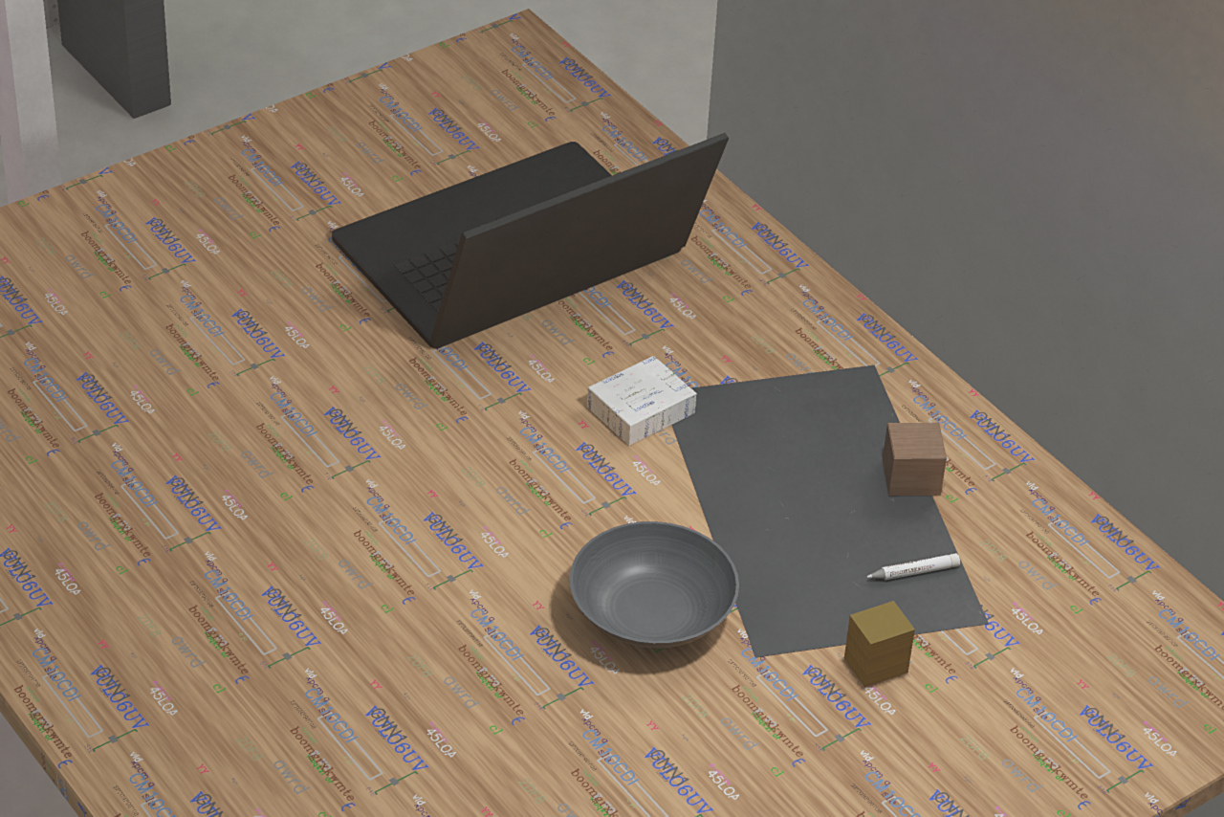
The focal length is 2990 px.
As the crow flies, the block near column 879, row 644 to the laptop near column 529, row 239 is 58 cm.
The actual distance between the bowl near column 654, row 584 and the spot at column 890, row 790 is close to 33 cm.
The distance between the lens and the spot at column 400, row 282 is 322 cm.
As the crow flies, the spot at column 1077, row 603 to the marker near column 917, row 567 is 16 cm.
